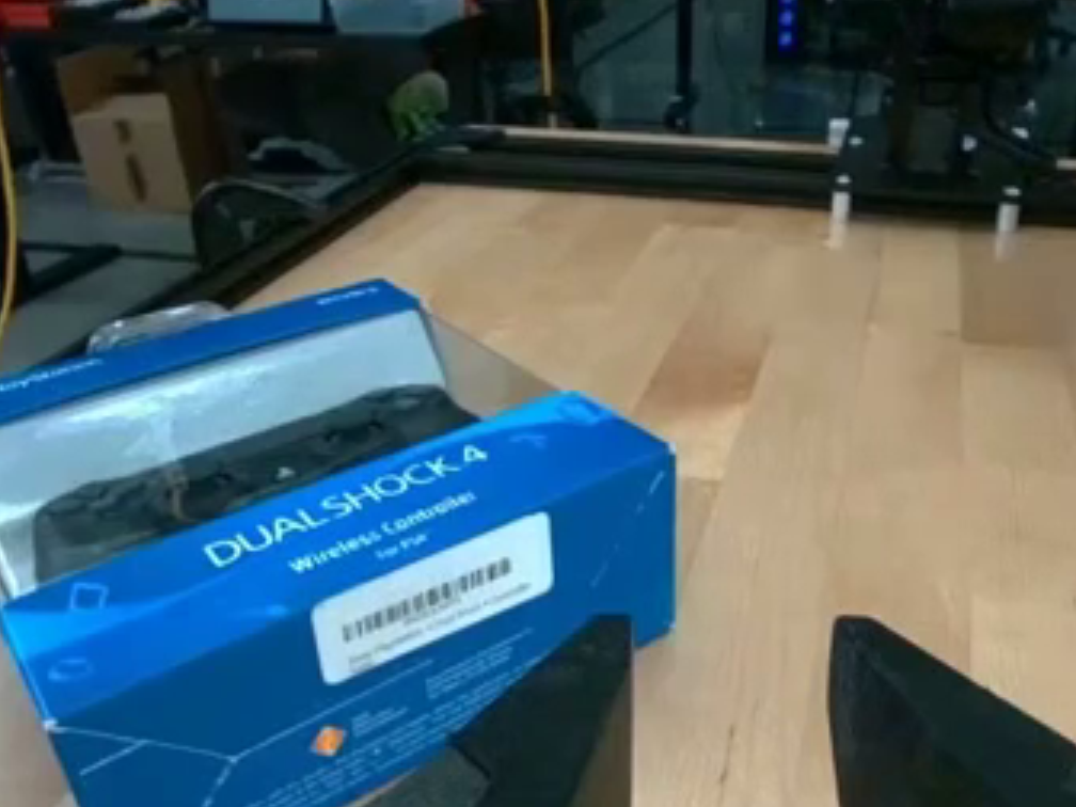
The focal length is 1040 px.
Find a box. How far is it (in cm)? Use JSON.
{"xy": [299, 517], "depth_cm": 26.7}
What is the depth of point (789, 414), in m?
0.46
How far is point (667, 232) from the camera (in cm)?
67.3
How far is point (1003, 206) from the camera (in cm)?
66.8
